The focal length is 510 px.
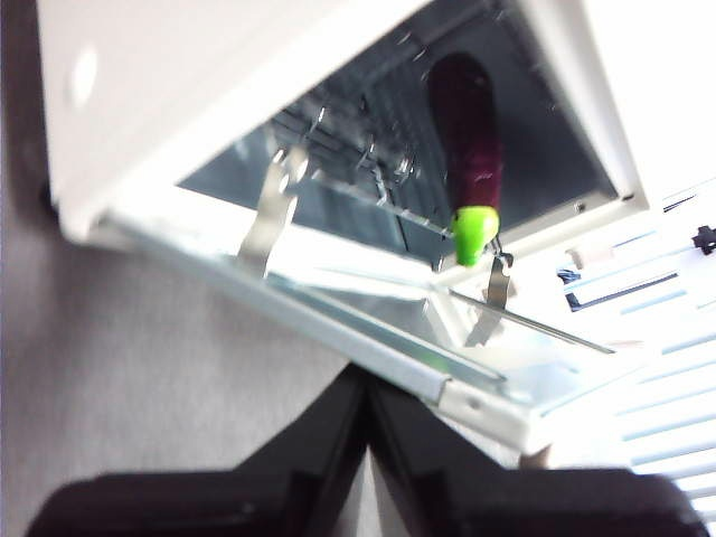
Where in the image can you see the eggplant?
(468, 129)

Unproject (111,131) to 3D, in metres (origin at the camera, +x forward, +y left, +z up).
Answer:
(0.142, 0.071, 0.038)

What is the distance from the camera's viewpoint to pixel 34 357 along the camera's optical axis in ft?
0.631

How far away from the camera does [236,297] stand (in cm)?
12.9

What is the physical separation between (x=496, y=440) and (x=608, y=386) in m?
0.058

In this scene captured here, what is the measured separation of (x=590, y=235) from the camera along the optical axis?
0.361m

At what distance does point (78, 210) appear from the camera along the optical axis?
14.8cm

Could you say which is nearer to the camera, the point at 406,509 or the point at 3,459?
the point at 406,509

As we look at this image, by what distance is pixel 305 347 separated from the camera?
324 mm

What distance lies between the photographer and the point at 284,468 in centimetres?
7.9

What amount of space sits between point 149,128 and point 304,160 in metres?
0.056

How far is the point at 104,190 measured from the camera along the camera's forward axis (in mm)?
143

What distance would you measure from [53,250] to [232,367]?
10.1 cm

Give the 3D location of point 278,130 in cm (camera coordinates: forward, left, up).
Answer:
(27.7, 4.8, 7.6)

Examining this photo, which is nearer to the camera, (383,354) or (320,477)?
(320,477)

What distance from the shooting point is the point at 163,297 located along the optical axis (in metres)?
0.251

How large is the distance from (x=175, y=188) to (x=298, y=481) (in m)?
0.145

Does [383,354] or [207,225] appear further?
[207,225]
